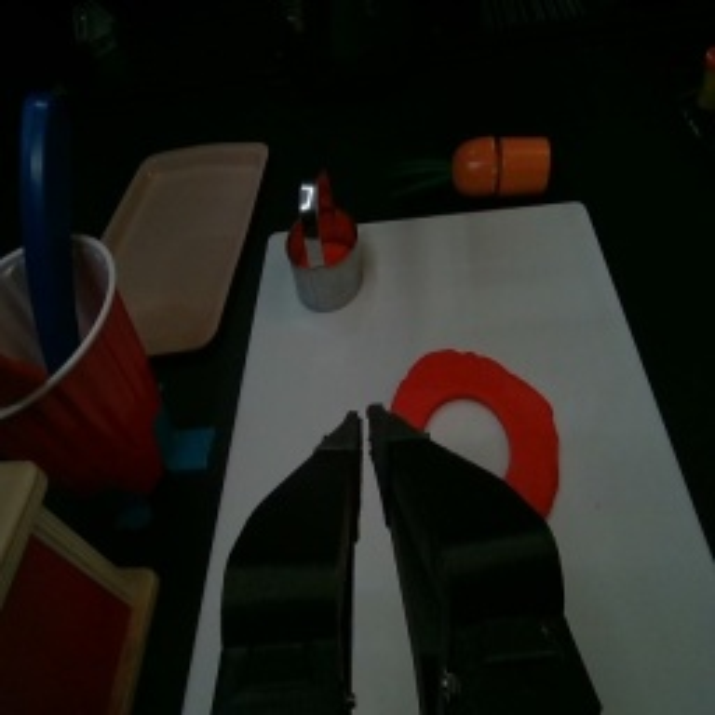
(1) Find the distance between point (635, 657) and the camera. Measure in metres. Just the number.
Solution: 0.220
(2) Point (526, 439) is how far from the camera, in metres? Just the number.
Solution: 0.278
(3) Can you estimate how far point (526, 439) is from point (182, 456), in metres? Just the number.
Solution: 0.235
